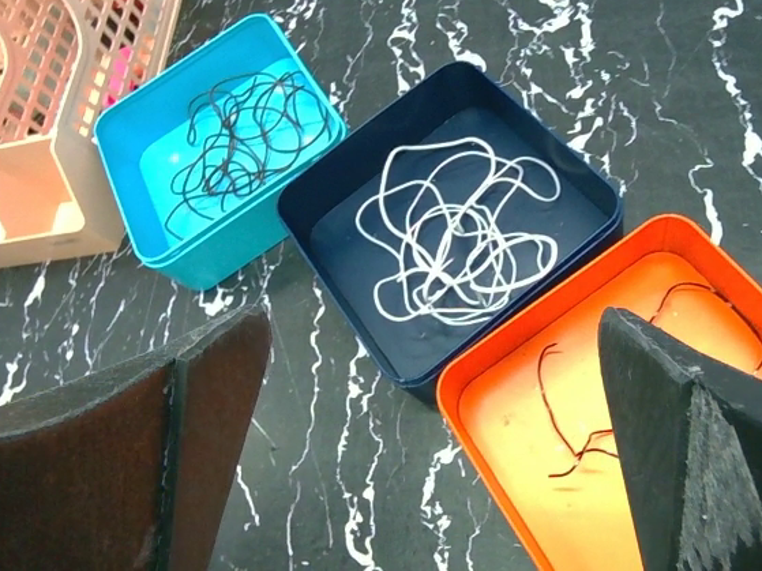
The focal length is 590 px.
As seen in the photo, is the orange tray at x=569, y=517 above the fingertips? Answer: No.
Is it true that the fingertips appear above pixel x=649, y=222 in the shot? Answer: No.
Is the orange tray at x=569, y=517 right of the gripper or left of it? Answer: I'm going with right.
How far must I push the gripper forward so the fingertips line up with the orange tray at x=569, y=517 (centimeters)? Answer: Looks like 1.9 centimeters.
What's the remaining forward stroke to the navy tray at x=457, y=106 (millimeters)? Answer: The navy tray at x=457, y=106 is 317 millimeters ahead.
